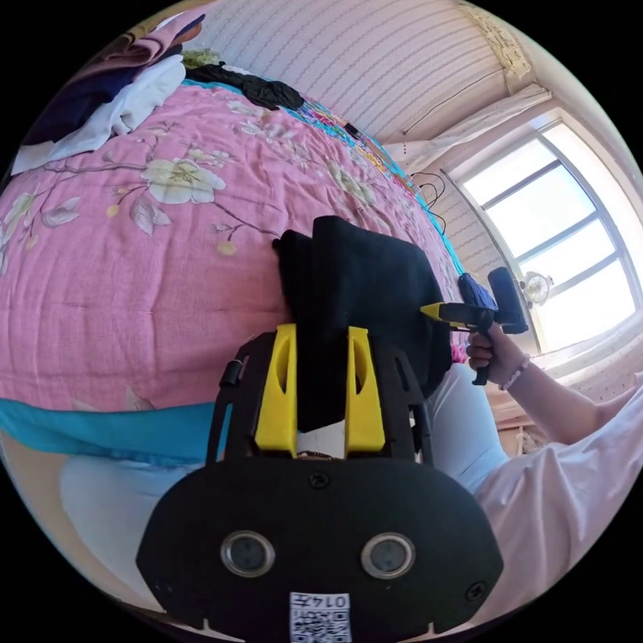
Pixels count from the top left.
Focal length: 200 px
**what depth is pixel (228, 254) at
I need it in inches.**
Close to 6.4 in.

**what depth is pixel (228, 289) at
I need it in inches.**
Close to 6.1 in.

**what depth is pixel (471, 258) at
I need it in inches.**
Close to 53.3 in.

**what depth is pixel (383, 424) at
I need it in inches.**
Close to 2.6 in.

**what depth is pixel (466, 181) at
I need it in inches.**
Close to 54.1 in.

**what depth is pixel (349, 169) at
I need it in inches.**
Close to 18.5 in.

